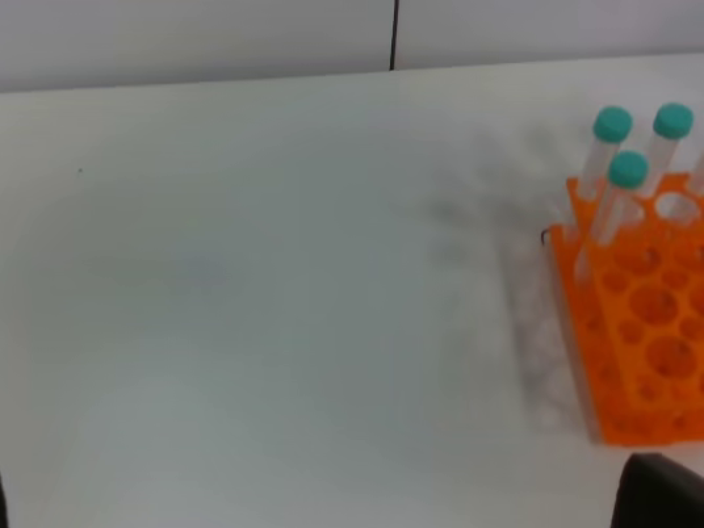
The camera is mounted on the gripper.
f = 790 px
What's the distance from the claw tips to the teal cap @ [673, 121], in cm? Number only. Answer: 42.6
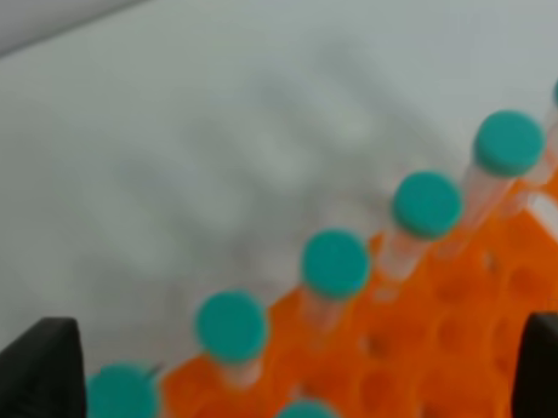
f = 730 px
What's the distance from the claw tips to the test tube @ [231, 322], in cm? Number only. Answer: 9.6
